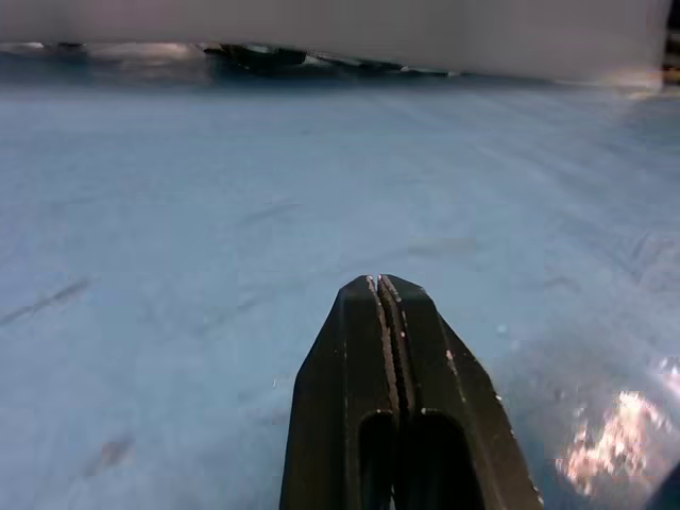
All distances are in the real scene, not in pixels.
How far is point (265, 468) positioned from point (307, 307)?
0.207 feet

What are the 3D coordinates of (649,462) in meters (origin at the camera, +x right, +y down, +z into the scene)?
(0.099, 0.066, 0.130)

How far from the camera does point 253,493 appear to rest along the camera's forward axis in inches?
4.10

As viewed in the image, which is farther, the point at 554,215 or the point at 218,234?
the point at 554,215

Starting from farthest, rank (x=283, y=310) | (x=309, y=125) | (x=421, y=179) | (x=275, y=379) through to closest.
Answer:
(x=309, y=125) > (x=421, y=179) > (x=283, y=310) > (x=275, y=379)

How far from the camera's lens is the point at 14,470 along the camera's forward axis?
10.4 cm

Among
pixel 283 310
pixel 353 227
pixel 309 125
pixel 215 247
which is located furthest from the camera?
pixel 309 125

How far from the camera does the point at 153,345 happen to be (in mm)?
137

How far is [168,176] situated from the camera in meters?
0.229

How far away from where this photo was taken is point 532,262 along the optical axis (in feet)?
0.692

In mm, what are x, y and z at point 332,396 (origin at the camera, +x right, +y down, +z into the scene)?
(-1, 21, 63)

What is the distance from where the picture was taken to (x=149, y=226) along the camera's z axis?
0.190 metres

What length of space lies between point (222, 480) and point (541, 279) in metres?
0.165

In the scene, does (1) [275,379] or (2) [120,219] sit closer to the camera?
(1) [275,379]

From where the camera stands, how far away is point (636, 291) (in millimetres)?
204

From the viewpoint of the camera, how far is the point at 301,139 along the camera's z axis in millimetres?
300

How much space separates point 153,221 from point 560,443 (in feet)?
0.607

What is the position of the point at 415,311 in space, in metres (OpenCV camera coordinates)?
(0.014, 0.010, 0.078)

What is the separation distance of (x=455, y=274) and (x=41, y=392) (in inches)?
6.36

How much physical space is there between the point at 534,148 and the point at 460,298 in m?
0.248

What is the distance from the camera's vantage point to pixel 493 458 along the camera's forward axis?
56mm

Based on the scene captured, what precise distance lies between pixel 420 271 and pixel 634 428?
9.7 centimetres
